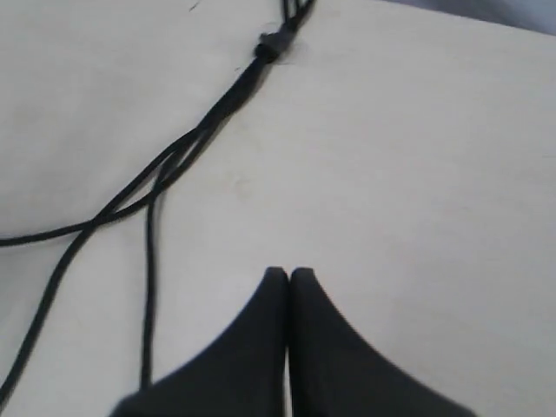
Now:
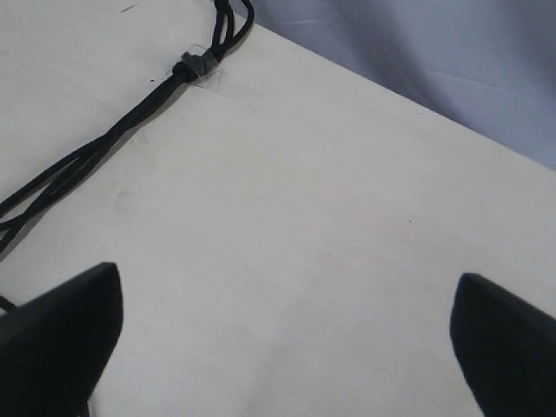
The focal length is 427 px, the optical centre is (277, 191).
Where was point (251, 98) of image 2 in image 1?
[335, 64]
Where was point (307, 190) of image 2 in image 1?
[414, 145]
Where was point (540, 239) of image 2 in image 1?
out of view
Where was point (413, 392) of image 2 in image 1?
out of view
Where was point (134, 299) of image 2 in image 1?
hidden
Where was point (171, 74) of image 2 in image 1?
[254, 57]
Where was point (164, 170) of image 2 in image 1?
[266, 152]
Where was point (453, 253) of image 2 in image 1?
out of view
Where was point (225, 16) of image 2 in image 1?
out of view
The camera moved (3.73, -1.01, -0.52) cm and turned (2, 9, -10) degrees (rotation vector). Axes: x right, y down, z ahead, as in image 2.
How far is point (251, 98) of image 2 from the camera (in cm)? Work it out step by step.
In image 1: (335, 64)
Lens distortion: small
Corrected for the turn = (335, 64) rotated by (-2, -9, 10) degrees = (287, 87)
Disparity in x = 287 - 251 = 36 px
Pixels from centre = 287 - 277 = 10 px
Depth = (focal length * move right - pixels from centre * move ahead) / disparity = (427 * 3.73 - 10 * (-0.52)) / 36 = (1592.71 - (-5.2)) / 36 = 1597.91 / 36 = 44.4 cm
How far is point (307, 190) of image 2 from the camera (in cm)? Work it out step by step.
In image 1: (414, 145)
Lens distortion: small
Corrected for the turn = (414, 145) rotated by (-2, -9, 10) degrees = (347, 179)
Disparity in x = 347 - 307 = 40 px
Pixels from centre = 347 - 277 = 70 px
Depth = (focal length * move right - pixels from centre * move ahead) / disparity = (427 * 3.73 - 70 * (-0.52)) / 40 = (1592.71 - (-36.4)) / 40 = 1629.11 / 40 = 40.7 cm
